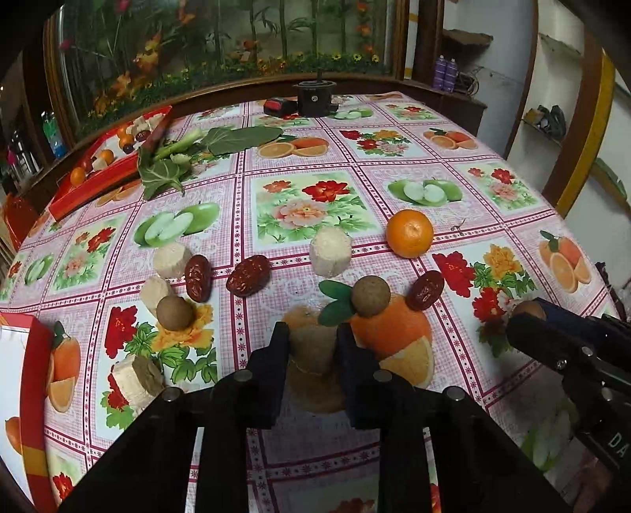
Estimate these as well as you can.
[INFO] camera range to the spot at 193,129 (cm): 34.6
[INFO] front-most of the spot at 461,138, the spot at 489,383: spot at 489,383
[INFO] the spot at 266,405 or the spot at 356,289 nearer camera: spot at 266,405
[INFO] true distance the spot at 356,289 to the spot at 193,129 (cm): 41.2
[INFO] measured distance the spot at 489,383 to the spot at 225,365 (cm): 15.1
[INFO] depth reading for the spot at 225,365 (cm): 11.5
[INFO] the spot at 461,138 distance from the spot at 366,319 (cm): 34.6
